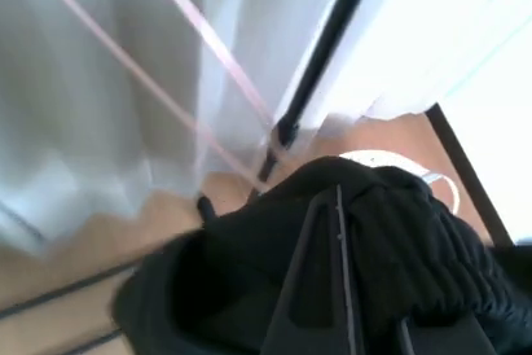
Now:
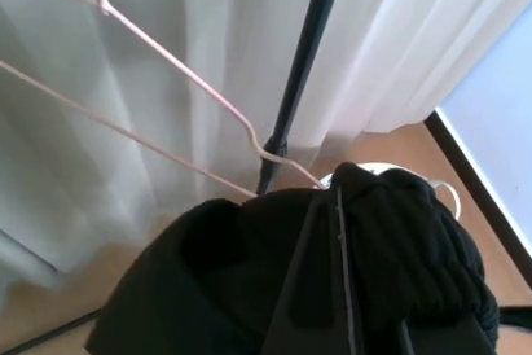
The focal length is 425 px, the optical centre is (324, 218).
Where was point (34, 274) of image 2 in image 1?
[18, 238]
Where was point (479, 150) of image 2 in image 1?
[478, 147]
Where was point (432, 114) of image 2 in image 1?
[434, 106]
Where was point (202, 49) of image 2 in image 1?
[213, 21]
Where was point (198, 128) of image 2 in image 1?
[200, 103]
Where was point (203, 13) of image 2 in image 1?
out of view
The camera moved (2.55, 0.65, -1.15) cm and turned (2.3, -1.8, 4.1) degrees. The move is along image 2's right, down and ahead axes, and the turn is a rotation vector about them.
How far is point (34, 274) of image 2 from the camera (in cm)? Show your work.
Same point in image 1: (18, 238)
Lens distortion: small
With the camera's turn undone = (18, 238) rotated by (-2.3, 1.8, -4.1) degrees = (40, 276)
Parallax in x = 40 - 34 = 6 px, too small to triangulate
Depth ≈ 104.8 cm
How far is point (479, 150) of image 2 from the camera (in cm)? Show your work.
Same point in image 1: (478, 147)
Lens distortion: small
With the camera's turn undone = (478, 147) rotated by (-2.3, 1.8, -4.1) degrees = (487, 152)
Parallax in x = 487 - 479 = 8 px, too small to triangulate
Depth ≈ 159.6 cm
